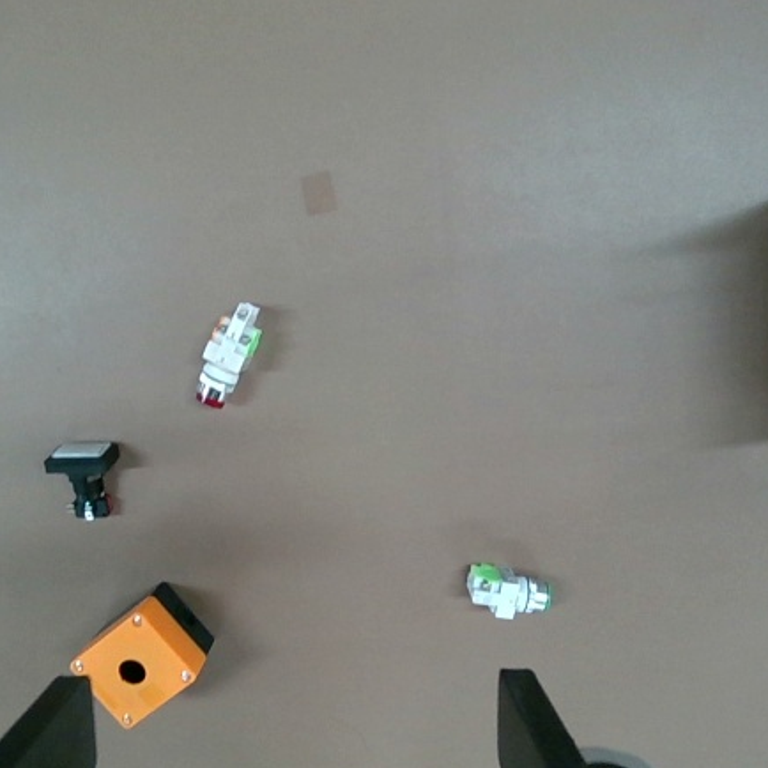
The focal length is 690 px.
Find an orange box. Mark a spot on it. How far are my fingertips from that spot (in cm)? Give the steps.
Where the fingertips would meet: pixel (300, 688), depth ≈ 16.4 cm
Orange box: pixel (151, 655), depth ≈ 53.3 cm
Ahead = object depth - fingertip depth = 53.3 - 16.4 = 36.9 cm
Right of the fingertips ≈ -13.9 cm
Down from the fingertips ≈ 11.4 cm
Total distance = √(ahead² + right² + down²) = √(36.9² + (-13.9)² + 11.4²) = 41.0 cm
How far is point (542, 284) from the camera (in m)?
0.52
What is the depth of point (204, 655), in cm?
56.3
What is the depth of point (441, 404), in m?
0.55
